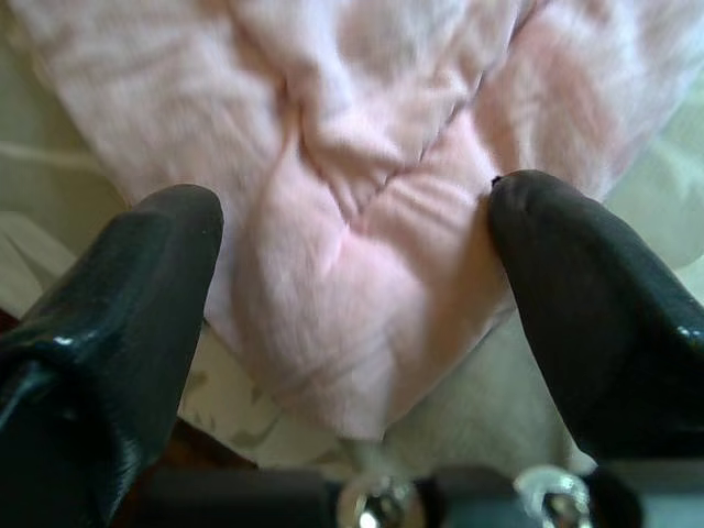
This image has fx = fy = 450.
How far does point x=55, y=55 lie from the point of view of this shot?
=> 0.099 m
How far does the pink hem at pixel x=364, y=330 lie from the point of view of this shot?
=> 0.093 m
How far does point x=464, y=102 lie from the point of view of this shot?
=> 0.100 m
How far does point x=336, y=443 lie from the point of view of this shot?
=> 0.113 m
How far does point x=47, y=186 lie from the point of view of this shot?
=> 0.117 m
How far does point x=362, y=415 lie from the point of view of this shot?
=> 0.099 m
